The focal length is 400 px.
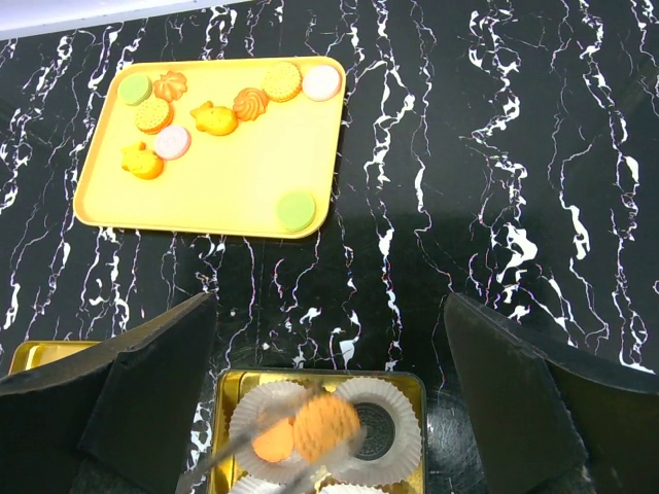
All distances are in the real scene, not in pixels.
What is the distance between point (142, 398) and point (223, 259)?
34.3cm

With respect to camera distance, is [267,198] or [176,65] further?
[176,65]

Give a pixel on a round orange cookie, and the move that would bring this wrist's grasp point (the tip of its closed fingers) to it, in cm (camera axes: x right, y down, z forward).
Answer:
(324, 426), offset (-0.4, 10.0, 12.4)

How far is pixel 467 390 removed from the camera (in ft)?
0.408

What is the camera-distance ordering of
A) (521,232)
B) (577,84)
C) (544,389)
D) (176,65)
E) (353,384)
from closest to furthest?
(544,389), (353,384), (521,232), (577,84), (176,65)

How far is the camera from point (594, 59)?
16.40 inches

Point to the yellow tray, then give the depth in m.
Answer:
(238, 175), 0.451 m

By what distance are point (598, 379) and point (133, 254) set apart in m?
0.467

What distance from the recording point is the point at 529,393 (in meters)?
0.086

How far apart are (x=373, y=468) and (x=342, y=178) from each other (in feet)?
0.905

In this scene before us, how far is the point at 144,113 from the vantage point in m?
0.489

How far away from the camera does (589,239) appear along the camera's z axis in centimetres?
36.6

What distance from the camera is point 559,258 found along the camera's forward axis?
0.366 meters

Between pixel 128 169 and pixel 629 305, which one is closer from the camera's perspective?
pixel 629 305

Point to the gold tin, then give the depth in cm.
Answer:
(320, 378), 35.2 cm

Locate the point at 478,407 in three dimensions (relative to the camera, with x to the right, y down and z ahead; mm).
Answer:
(42, 45, 116)

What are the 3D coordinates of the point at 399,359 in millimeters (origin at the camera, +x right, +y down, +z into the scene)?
(59, 99, 367)

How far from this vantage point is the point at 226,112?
1.509 feet

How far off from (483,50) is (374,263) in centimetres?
27.1

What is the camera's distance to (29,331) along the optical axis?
1.460 feet
